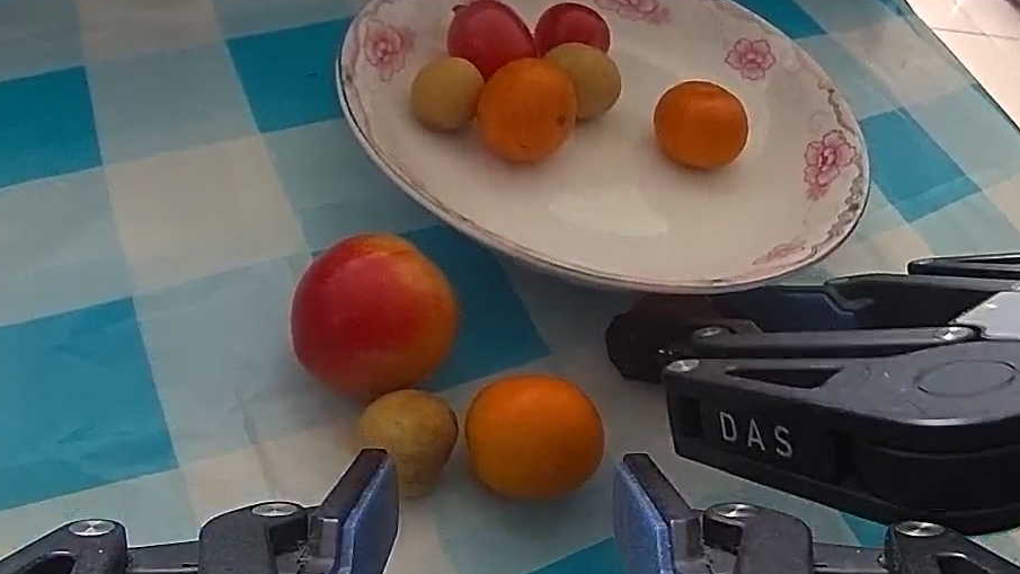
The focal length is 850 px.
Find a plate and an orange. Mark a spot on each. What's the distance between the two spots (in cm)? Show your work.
Plate: at (610, 215), depth ≈ 27.6 cm
Orange: at (534, 434), depth ≈ 19.8 cm
Offset in the image plane ≈ 6.3 cm
Depth offset = 27.6 - 19.8 = 7.8 cm
Distance = √(offset in the image plane² + depth offset²) = √(6.3² + 7.8²) = 10.0 cm
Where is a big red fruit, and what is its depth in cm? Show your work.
Position in the image: (372, 317)
Opposite edges: (314, 376), (429, 260)
Apparent span = √((429 - 314)² + (376 - 260)²) = 163 px
Physical span ≈ 4.1 cm
Depth = focal length × physical span / apparent span = 850 × 4.1 / 163 = 21.4 cm
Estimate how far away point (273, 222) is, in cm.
25.3
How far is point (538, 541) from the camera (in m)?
0.210
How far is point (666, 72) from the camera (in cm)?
32.6
